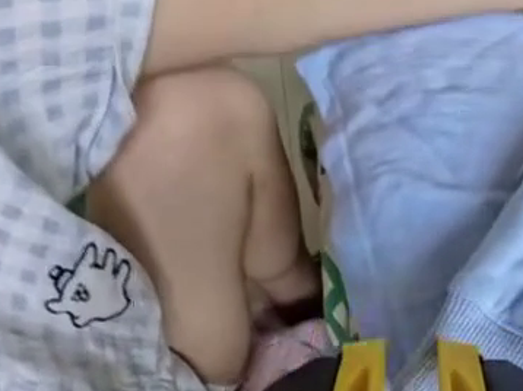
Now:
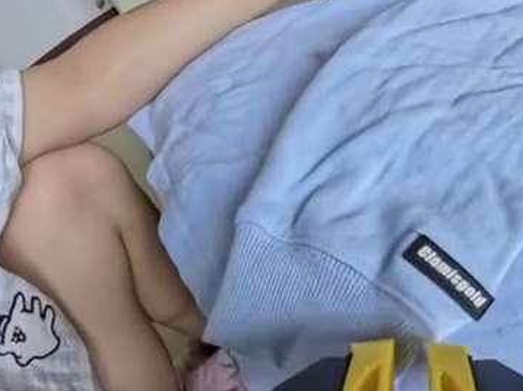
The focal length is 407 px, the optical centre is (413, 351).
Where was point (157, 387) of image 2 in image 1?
[229, 348]
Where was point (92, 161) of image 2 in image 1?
[244, 97]
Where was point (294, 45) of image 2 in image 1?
out of view
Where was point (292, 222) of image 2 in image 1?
[512, 305]
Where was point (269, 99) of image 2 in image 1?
[493, 123]
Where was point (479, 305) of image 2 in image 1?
out of view
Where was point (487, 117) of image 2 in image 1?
out of view
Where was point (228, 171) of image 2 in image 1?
[436, 197]
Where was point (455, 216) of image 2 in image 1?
out of view
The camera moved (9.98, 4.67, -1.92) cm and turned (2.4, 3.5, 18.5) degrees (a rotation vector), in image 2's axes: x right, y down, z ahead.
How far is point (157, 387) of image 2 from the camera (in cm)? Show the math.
In image 1: (229, 348)
Lens distortion: too large to triangulate
Depth by eye ≈ 47.2 cm
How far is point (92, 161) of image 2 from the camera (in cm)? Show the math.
In image 1: (244, 97)
Lens distortion: too large to triangulate
Depth by eye ≈ 30.1 cm
